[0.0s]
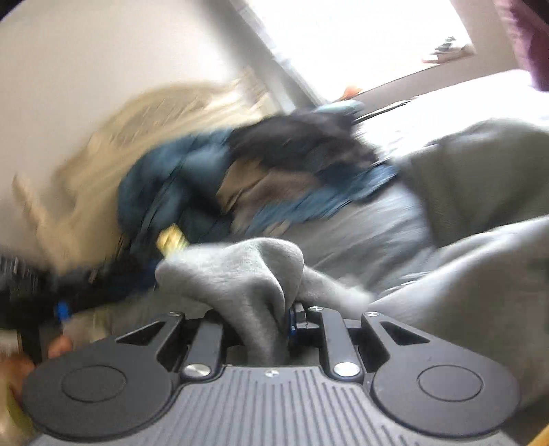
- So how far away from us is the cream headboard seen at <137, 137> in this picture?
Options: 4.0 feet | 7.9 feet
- 4.0 feet
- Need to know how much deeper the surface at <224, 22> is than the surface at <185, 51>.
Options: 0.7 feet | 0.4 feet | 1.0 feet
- 1.0 feet
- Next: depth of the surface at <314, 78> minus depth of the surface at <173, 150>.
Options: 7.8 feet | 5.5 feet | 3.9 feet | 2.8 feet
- 2.8 feet
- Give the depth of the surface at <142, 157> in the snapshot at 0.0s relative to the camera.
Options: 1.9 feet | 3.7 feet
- 3.7 feet
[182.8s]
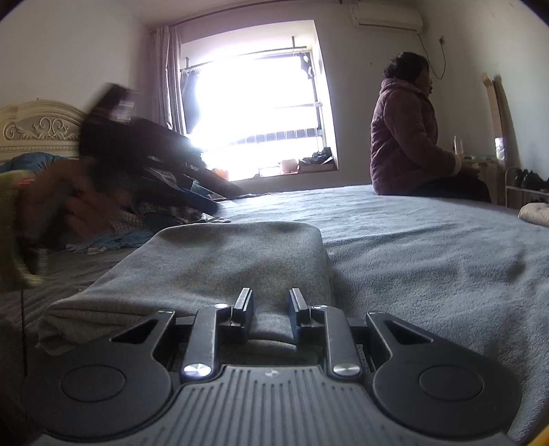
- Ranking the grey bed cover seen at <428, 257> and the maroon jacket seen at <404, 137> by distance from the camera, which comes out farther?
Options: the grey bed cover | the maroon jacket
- the maroon jacket
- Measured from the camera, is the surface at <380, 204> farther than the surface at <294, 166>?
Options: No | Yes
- No
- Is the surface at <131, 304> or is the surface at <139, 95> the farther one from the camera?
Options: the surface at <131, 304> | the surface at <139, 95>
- the surface at <139, 95>
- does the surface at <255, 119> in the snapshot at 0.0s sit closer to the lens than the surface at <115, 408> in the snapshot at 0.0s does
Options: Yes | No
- No
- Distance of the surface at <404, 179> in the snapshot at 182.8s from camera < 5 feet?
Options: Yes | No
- Yes
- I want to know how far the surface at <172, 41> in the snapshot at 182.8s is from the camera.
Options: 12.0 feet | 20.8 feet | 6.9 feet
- 6.9 feet
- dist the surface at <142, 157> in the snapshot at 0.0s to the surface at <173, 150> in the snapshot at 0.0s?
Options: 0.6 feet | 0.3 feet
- 0.6 feet
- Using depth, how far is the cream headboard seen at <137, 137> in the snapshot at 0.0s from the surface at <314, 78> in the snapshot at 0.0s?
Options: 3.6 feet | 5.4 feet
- 5.4 feet
